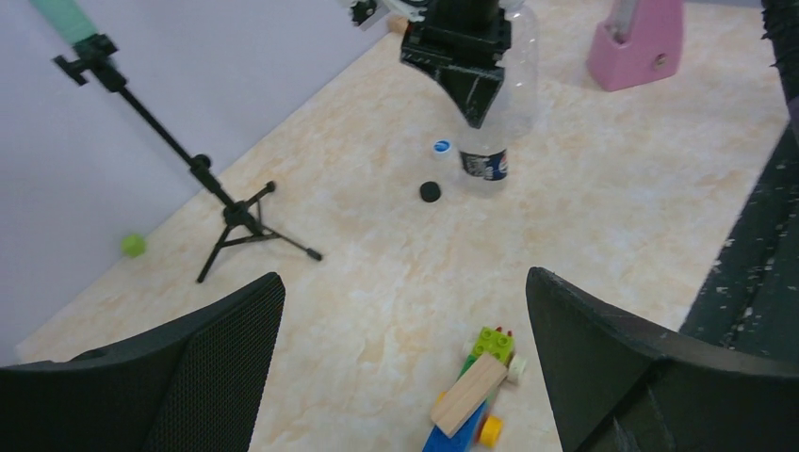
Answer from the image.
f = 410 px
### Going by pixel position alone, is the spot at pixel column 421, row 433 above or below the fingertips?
The spot at pixel column 421, row 433 appears below the fingertips in the photo.

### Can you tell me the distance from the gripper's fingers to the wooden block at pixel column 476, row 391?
I estimate 23 cm.

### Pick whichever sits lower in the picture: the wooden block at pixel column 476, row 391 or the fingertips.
In the picture, the wooden block at pixel column 476, row 391 appears lower than the fingertips.

